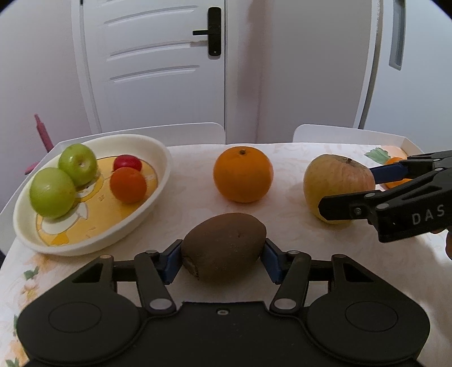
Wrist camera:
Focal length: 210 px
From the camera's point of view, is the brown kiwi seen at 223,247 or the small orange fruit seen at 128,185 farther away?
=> small orange fruit
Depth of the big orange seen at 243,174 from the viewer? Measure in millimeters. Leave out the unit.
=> 189
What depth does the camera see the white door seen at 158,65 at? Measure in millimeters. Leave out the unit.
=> 909
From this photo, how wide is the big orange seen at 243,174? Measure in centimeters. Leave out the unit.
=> 5.8
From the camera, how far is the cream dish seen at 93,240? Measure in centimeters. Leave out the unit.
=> 13.3
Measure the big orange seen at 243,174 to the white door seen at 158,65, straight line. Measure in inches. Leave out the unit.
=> 40.8
